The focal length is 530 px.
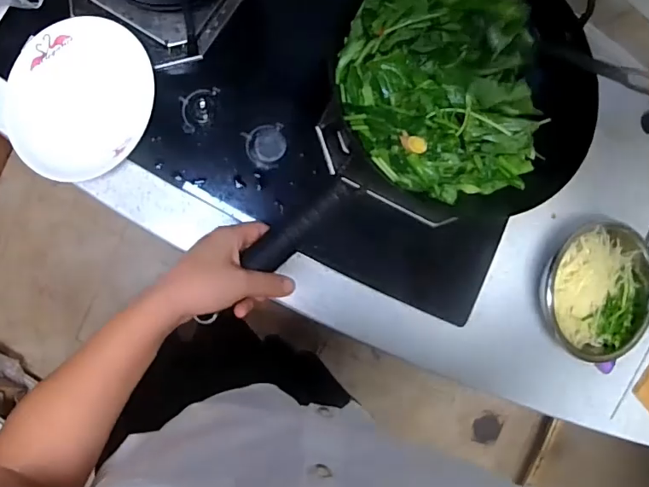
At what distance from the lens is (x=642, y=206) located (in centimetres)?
74.8

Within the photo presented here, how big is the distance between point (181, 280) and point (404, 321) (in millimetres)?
347

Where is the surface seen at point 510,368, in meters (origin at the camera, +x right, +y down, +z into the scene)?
(0.253, 0.183, 0.691)

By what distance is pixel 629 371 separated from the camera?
72.3cm

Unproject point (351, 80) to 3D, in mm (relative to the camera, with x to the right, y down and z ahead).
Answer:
(27, -173, 540)

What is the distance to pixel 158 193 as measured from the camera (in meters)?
0.61

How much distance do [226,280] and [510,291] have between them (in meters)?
0.43

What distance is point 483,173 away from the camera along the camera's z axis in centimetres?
56.2

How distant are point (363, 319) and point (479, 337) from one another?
159mm

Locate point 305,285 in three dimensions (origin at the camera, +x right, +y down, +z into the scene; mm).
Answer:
(-26, 55, 682)

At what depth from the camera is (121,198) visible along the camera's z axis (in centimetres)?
61.0

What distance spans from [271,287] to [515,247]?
0.40 m

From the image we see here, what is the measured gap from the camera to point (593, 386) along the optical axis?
718mm

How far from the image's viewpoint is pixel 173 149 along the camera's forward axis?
2.029ft

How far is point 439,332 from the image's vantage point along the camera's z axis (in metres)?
0.67

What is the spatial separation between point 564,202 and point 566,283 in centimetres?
14.1

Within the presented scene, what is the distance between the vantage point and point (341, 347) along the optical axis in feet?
4.52
